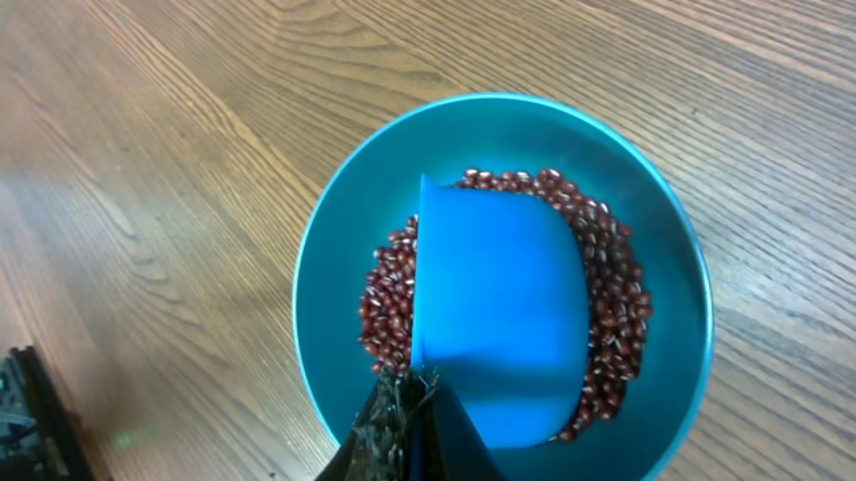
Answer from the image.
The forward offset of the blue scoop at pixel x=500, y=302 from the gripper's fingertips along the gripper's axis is 2.0 centimeters.
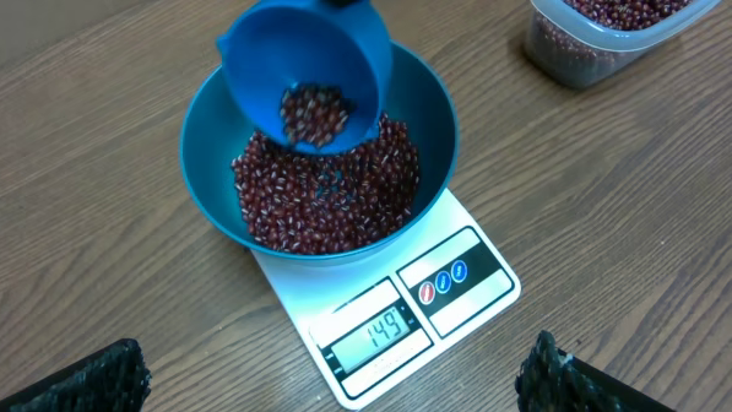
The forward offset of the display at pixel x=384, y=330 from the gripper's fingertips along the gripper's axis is 14.1 centimeters.
